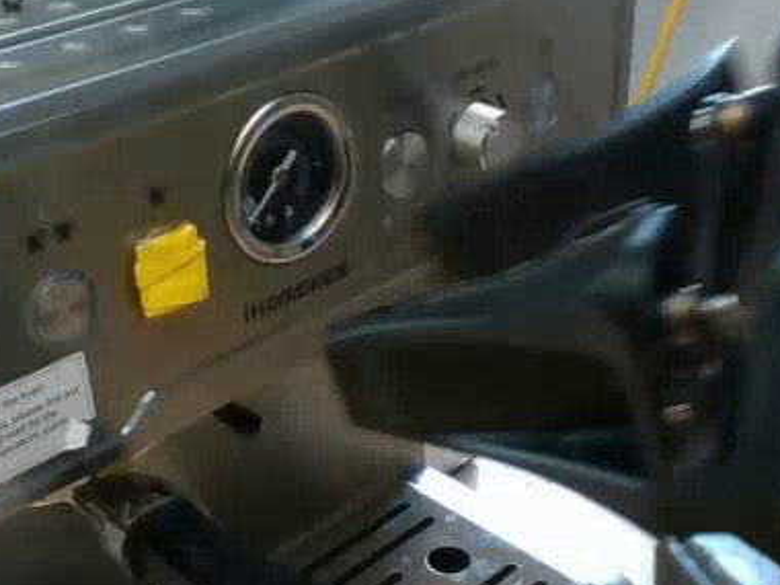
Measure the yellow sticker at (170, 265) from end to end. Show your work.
Physical size ≈ 2.2 cm
Edge pixels: (163, 228), (180, 310)
Size in the image = √((180 − 163)² + (310 − 228)²) = 84 px
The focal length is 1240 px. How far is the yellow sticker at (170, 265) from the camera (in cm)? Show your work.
Depth = focal length × physical size / size in the image = 1240 × 2.2 / 84 = 32.5 cm
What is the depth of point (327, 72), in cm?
32.7
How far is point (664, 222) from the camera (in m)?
0.202
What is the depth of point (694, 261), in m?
0.201
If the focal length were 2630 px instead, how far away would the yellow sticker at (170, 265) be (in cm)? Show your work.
Depth = focal length × physical size / size in the image = 2630 × 2.2 / 84 = 68.9 cm
